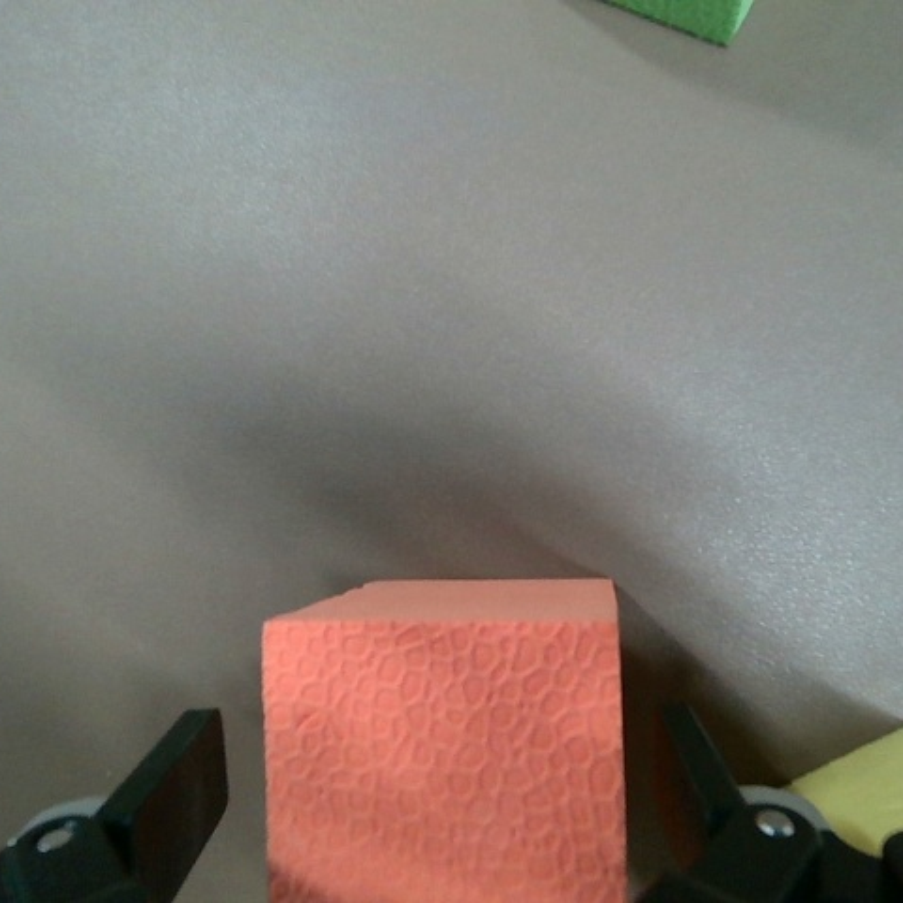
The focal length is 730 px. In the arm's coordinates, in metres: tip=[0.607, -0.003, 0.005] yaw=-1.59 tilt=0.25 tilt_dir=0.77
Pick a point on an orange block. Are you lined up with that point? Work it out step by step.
Orange block: at (441, 745)
Going straight down, the gripper lands at: (439, 719)
Error right in the picture ≈ 0.012 m
Error up in the picture ≈ 0.011 m, after correcting for the viewing angle (in raw pixels, the point is below the landing spot)
Picture right, in the arm's axes = (cos(yaw), sin(yaw)) = (cos(-1.59), sin(-1.59)) = (-0.019, -1.000)
Picture up, in the arm's axes = (-sin(yaw), cos(yaw)) = (1.000, -0.019)
Move = error right × picture right + error up × picture up = 0.012 × (-0.019, -1.000) + 0.011 × (1.000, -0.019) = (0.011, -0.012) m
Target = tip + move = (0.607, -0.003) + (0.011, -0.012) = (0.618, -0.015) m
Length of the move = √(0.011² + (-0.012)²) = 0.016 m
Lined up (within 0.02 m)? 0.016 < 0.02, so yes
